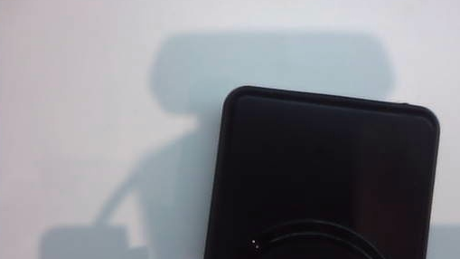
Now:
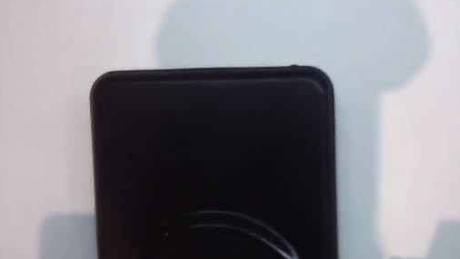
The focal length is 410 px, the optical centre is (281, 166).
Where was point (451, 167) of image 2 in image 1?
out of view
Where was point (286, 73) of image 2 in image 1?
[401, 110]
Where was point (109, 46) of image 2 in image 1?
[231, 62]
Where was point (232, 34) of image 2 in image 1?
[342, 67]
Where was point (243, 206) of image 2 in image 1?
[348, 220]
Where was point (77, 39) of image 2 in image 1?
[202, 51]
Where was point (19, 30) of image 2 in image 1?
[149, 34]
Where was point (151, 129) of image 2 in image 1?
[275, 142]
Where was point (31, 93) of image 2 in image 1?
[151, 93]
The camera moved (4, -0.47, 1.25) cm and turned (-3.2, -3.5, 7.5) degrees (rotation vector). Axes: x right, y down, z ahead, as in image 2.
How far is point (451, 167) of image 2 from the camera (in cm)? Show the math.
Same point in image 1: out of view, so can't triangulate
Depth by eye ≈ 12.6 cm
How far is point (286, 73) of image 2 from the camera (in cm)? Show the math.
Same point in image 1: (401, 110)
Lens distortion: small
Corrected for the turn = (401, 110) rotated by (3.2, 3.5, -7.5) degrees = (420, 68)
Disparity in x = 420 − 286 = 134 px
Pixels from centre = 420 − 281 = 139 px
Depth = (focal length × move right − pixels from centre × move ahead) ÷ disparity = (410 × 4 − 139 × 1.25) ÷ 134 = (1640 − 173.75) ÷ 134 = 1466.25 ÷ 134 = 10.9 cm
